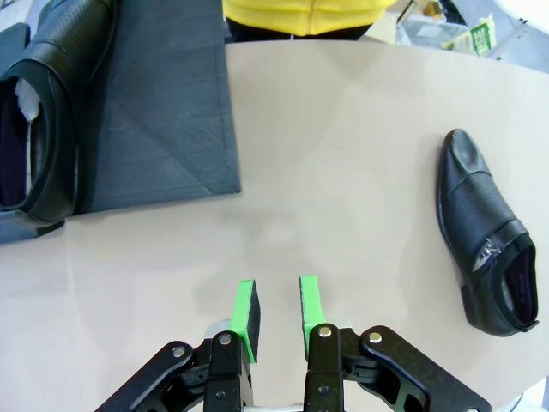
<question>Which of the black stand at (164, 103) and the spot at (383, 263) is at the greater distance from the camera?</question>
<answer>The spot at (383, 263) is further.</answer>
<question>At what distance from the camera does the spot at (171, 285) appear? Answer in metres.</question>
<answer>Around 0.322 metres.</answer>
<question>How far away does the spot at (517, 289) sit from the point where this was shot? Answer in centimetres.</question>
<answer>That's 29.6 centimetres.</answer>
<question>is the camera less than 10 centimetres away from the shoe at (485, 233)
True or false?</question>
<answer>false</answer>
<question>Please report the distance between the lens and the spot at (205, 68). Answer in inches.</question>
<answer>Maybe 10.4 inches.</answer>
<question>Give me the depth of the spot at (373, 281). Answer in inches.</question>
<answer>The camera is 13.6 inches from the spot at (373, 281).</answer>
